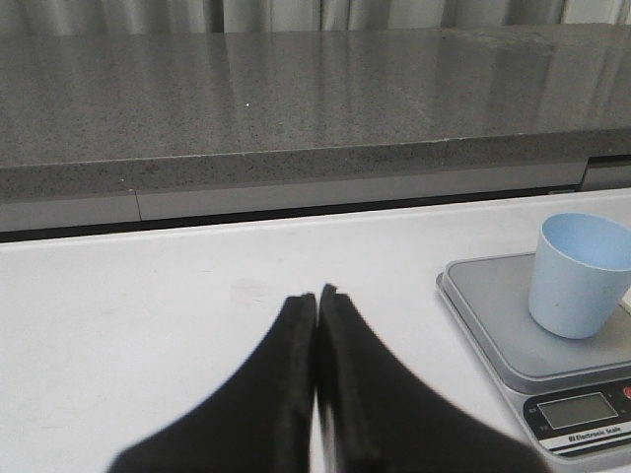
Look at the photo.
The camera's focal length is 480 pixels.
depth of the spot at (140, 228) = 59cm
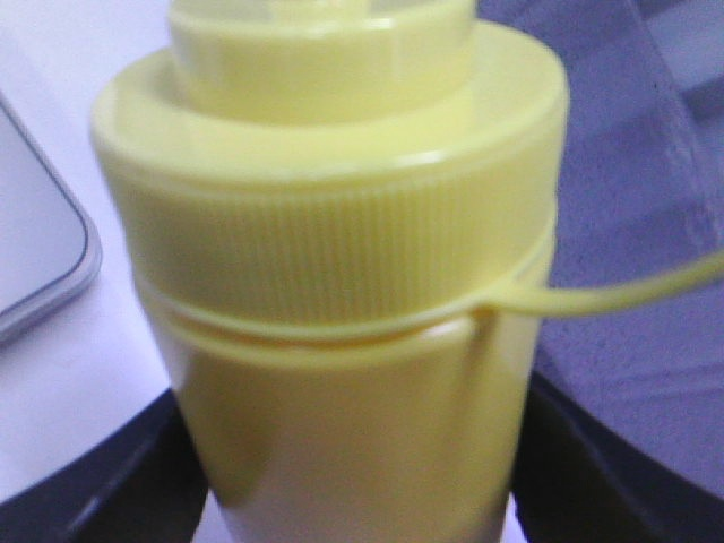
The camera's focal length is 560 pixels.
depth of the spot at (136, 106) = 7cm
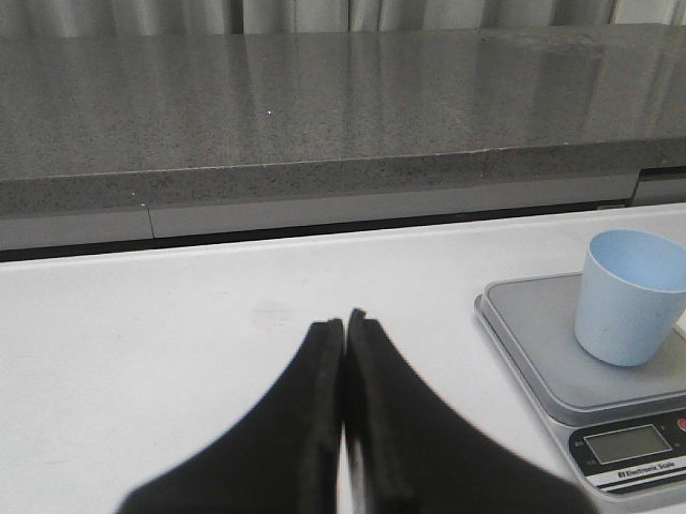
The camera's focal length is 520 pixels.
depth of the spot at (59, 97) = 71cm
